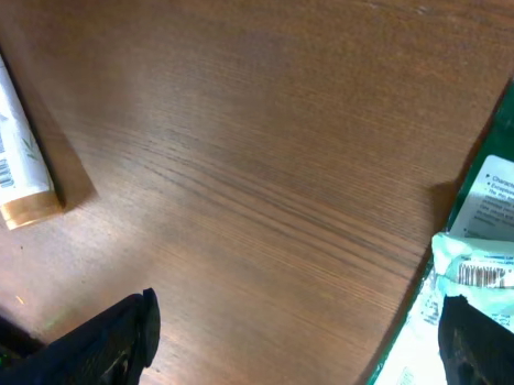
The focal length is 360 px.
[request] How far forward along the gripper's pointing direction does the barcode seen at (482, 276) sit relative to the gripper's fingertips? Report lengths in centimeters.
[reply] 8.1 cm.
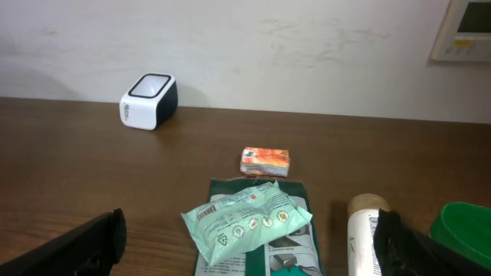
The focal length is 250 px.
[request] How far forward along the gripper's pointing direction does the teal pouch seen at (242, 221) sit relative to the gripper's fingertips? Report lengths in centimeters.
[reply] 12.7 cm.
